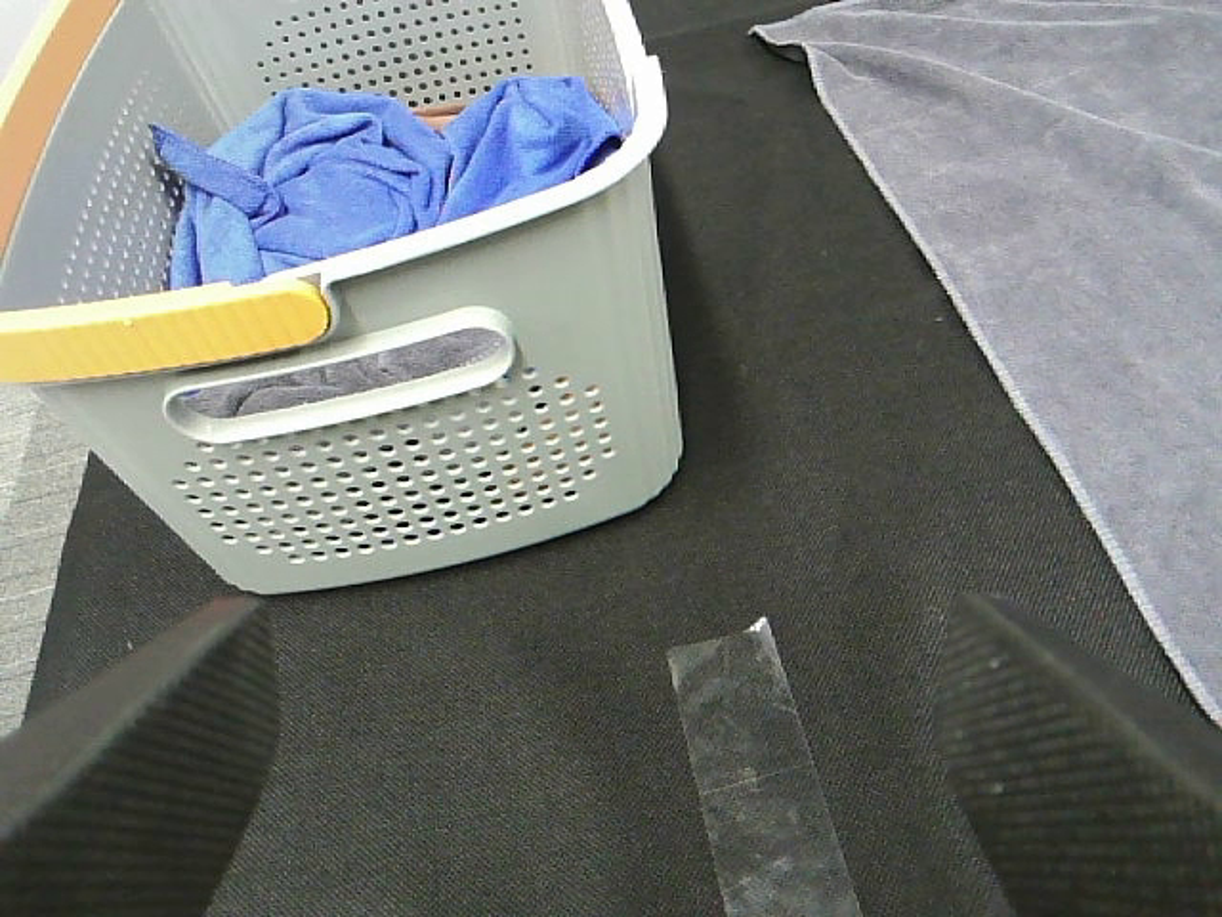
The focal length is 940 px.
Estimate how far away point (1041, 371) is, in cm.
45.9
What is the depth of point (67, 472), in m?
0.522
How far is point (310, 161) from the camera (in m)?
0.549
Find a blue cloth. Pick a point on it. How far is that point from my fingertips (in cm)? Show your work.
Where the fingertips would meet: pixel (607, 664), depth ~ 12.1 cm
Blue cloth: pixel (329, 172), depth ~ 53.7 cm
Forward = object depth - fingertip depth = 53.7 - 12.1 = 41.6 cm
Right of the fingertips ~ -15.8 cm
Down from the fingertips ~ -17.0 cm
Distance = sqrt(forward**2 + right**2 + down**2) = sqrt(41.6**2 + (-15.8)**2 + (-17.0)**2) = 47.6 cm
